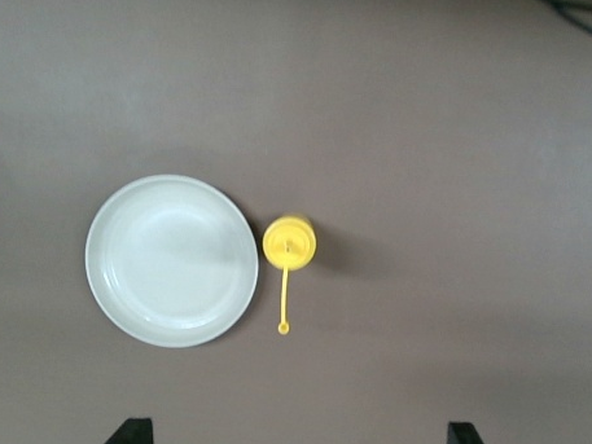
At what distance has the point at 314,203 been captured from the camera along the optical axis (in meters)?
0.59

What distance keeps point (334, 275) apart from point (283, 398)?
16.6 cm

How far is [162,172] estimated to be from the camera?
603mm

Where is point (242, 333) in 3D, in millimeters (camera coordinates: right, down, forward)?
(-63, 135, 607)

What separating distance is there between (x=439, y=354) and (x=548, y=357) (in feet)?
0.44

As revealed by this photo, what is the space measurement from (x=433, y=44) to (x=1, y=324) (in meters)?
0.61

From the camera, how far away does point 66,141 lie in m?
0.61

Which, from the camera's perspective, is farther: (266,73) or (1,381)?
(1,381)

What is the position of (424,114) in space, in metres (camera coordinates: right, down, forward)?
(0.148, -0.123, 0.572)

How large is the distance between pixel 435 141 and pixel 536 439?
38.8cm

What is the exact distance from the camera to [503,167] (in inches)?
22.35

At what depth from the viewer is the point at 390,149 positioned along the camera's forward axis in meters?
0.58

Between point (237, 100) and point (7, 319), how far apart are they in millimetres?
386

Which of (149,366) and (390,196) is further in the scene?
(149,366)

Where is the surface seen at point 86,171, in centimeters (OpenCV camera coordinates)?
(-24.4, -5.8, 61.1)

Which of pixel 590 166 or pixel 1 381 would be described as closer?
pixel 590 166

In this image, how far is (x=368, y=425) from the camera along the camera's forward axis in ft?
1.97

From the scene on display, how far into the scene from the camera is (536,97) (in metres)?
0.56

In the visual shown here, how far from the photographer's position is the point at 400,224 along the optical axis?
0.58 meters

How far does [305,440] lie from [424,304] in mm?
225

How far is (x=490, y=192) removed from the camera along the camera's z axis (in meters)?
0.57
